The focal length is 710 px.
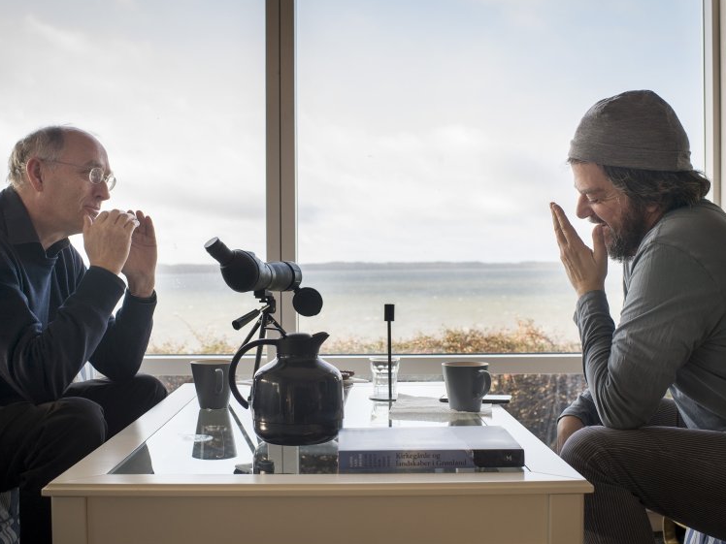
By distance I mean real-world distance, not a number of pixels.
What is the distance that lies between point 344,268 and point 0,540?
5.98 feet

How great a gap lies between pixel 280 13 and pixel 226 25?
0.25 metres

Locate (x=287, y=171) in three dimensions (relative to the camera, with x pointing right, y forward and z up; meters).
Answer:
(-0.27, 2.59, 0.37)

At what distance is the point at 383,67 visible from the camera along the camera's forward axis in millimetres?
2890

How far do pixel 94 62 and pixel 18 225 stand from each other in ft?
4.16

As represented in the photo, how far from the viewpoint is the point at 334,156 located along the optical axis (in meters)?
2.90

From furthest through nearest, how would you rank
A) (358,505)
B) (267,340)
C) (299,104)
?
1. (299,104)
2. (267,340)
3. (358,505)

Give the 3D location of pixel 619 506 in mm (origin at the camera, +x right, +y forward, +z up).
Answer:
(457, 1282, -419)

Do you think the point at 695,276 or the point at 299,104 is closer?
the point at 695,276

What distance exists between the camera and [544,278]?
3.24 meters

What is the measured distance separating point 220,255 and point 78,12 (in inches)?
71.8

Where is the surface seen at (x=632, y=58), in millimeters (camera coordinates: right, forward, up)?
(1056, 2856, 838)

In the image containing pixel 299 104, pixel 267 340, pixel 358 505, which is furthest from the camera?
pixel 299 104

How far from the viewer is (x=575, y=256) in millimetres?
1610

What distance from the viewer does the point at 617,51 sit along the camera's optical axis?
2.87 meters

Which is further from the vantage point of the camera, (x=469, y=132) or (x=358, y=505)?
(x=469, y=132)

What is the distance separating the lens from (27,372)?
1.47 m

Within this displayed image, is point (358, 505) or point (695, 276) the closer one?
point (358, 505)

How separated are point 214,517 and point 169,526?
2.6 inches

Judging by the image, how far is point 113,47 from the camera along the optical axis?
2.73 meters

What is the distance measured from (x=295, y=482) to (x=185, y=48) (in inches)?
85.4

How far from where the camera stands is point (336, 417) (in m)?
1.22

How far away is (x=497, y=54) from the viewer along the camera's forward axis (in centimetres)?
288
